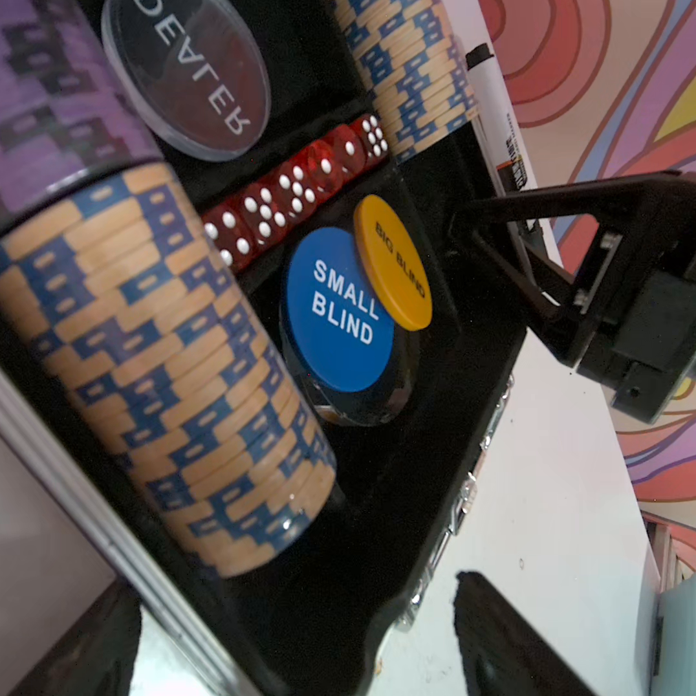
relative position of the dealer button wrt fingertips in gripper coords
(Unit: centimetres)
left 2.8 cm, then up 10.0 cm, then forward 7.5 cm

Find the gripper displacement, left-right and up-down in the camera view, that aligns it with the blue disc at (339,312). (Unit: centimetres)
right 1.5 cm, then up 3.9 cm

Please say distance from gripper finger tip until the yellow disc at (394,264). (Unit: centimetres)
roughly 10.7 cm

